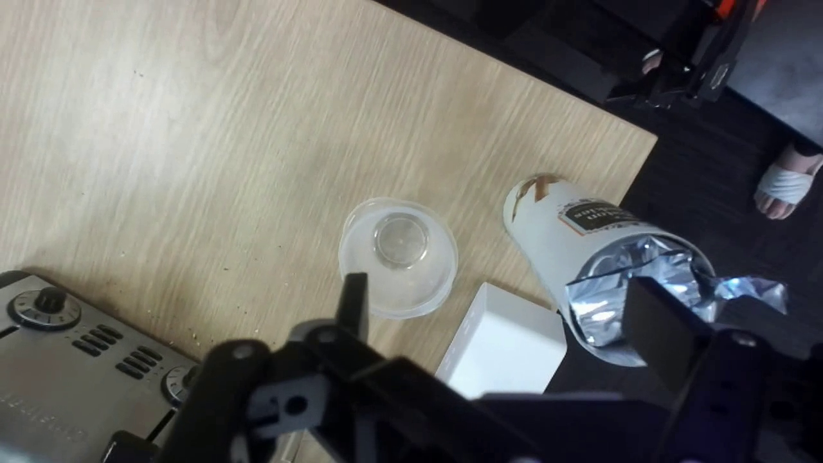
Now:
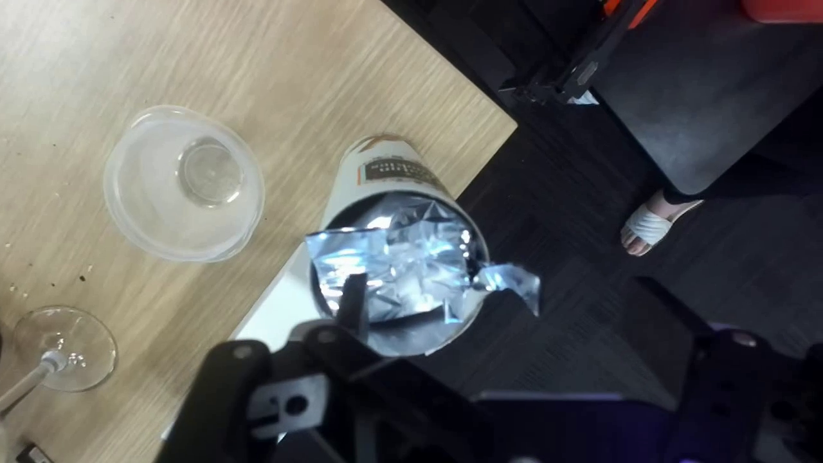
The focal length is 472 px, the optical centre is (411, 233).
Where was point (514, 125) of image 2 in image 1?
[654, 138]
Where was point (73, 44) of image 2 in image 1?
[283, 167]
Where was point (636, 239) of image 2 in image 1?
[775, 202]
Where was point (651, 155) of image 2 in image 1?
[797, 130]
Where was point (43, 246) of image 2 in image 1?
[282, 327]
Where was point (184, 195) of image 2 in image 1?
[382, 264]
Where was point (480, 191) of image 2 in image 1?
hidden
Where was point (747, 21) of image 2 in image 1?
out of view
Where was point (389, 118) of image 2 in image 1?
[538, 161]
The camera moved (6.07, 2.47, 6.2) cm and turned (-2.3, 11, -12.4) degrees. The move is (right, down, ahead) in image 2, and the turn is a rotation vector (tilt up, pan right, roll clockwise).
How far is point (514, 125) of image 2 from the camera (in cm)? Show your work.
In image 1: (654, 138)
Lens distortion: small
Corrected for the turn = (654, 138) rotated by (2.3, -11, 12.4) degrees = (565, 168)
Disparity in x = 565 − 514 = 51 px
Pixels from centre = 565 − 411 = 154 px
Depth = (focal length × move right − pixels from centre × move ahead) / disparity = (472 × 6.07 − 154 × 6.2) / 51 = (2865.04 − 954.8) / 51 = 1910.24 / 51 = 37.5 cm
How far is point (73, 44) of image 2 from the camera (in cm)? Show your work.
In image 1: (283, 167)
Lens distortion: small
Corrected for the turn = (283, 167) rotated by (2.3, -11, 12.4) degrees = (200, 104)
Disparity in x = 200 − 73 = 127 px
Pixels from centre = 200 − 411 = -211 px
Depth = (focal length × move right − pixels from centre × move ahead) / disparity = (472 × 6.07 − (-211) × 6.2) / 127 = (2865.04 − (-1308.2)) / 127 = 4173.24 / 127 = 32.9 cm
